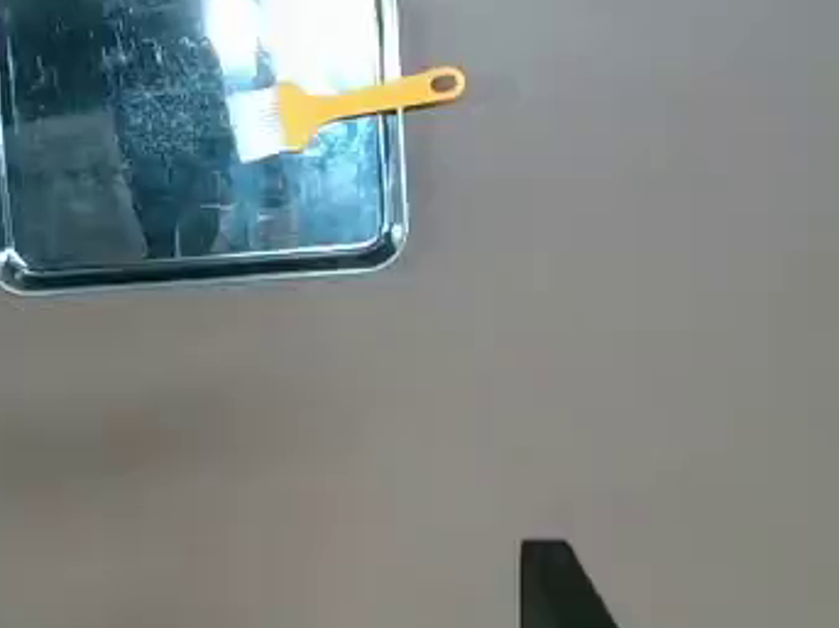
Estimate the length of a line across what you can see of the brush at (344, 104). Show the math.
Real size ≈ 14.7 cm
Edge pixels: (232, 129), (464, 78)
Size in pixels = √((464 - 232)² + (129 - 78)²) = 238 px
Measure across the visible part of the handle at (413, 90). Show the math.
Real size ≈ 8.5 cm
Edge pixels: (326, 108), (463, 80)
Size in pixels = √((463 - 326)² + (108 - 80)²) = 140 px
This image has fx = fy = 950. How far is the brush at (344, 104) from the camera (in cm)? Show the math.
Depth = focal length × real size / size in pixels = 950 × 14.7 / 238 = 58.7 cm
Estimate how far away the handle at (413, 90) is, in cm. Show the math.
Depth = focal length × real size / size in pixels = 950 × 8.5 / 140 = 57.7 cm
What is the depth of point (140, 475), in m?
0.621
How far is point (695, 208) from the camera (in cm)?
61.1
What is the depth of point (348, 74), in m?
0.596
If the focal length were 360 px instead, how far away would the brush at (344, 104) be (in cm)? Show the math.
Depth = focal length × real size / size in pixels = 360 × 14.7 / 238 = 22.2 cm
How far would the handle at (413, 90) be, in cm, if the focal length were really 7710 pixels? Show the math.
Depth = focal length × real size / size in pixels = 7710 × 8.5 / 140 = 468.1 cm
